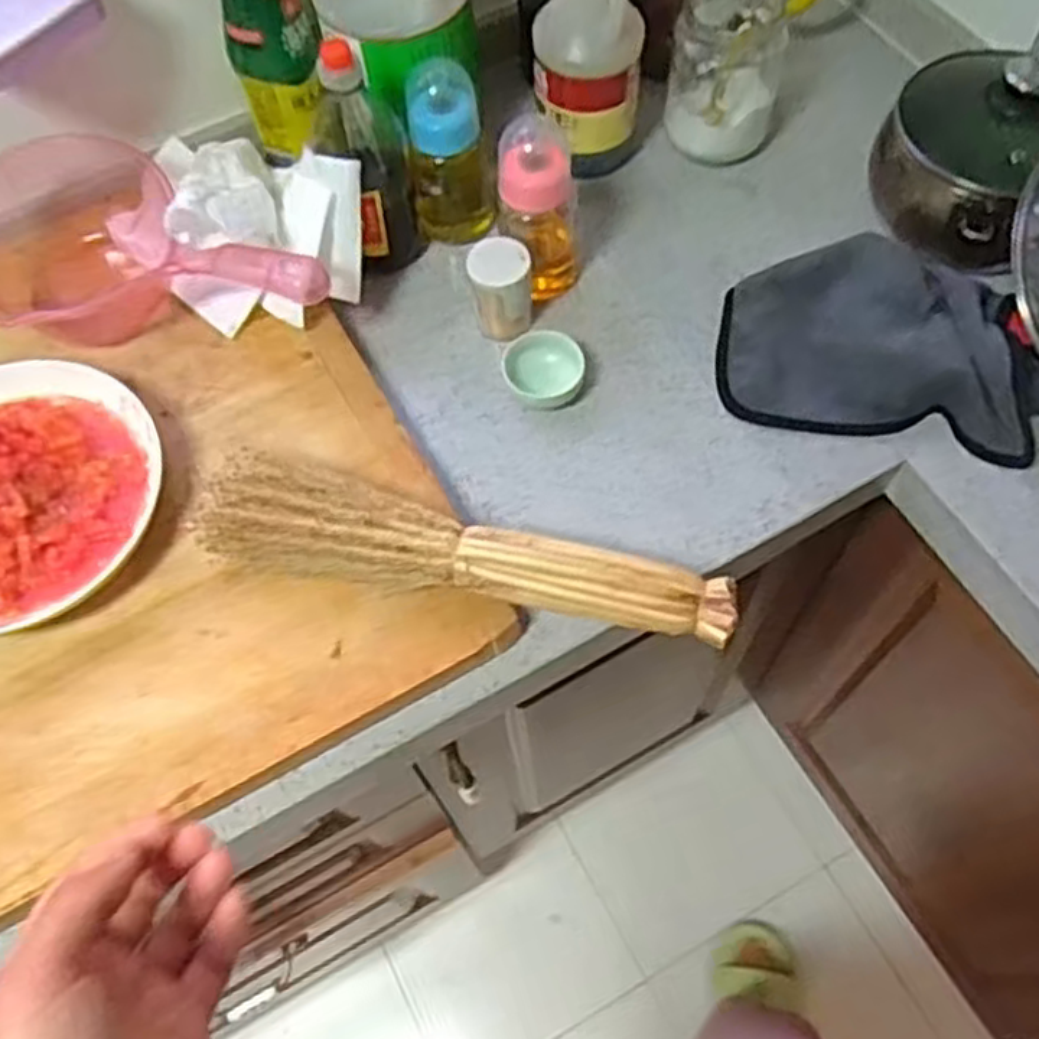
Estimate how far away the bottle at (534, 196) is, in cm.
73.5
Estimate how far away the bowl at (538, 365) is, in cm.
73.0
